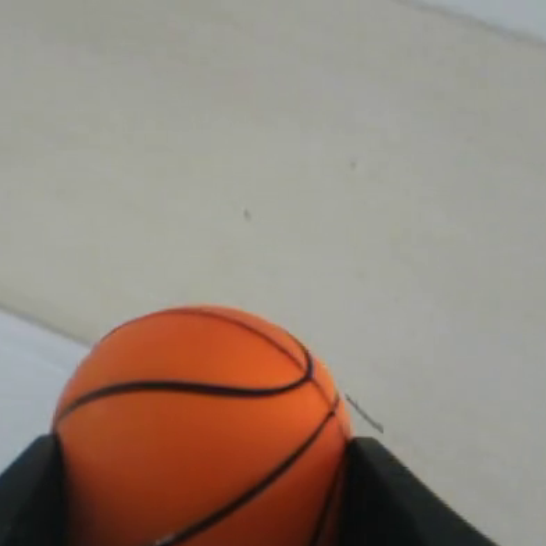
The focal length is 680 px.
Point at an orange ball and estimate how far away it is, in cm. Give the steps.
Pixel: (203, 427)
Opposite edges: (67, 488), (341, 458)
Apparent size = sqrt((341 - 67)**2 + (488 - 458)**2) = 276 px
Actual size ~ 4.3 cm
Distance from the camera = focal length * actual size / apparent size = 680 * 4.3 / 276 = 10.6 cm
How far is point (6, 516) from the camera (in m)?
0.088
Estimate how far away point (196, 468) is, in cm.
9.9
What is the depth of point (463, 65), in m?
0.390
